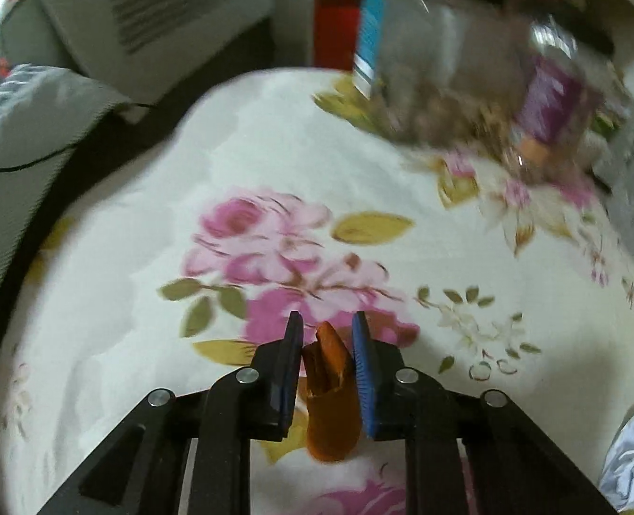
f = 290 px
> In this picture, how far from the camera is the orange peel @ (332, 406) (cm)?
10.4
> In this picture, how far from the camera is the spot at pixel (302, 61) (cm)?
82.7
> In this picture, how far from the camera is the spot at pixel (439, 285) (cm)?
16.1
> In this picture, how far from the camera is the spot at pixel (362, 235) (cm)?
17.6
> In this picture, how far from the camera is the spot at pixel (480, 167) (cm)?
21.2
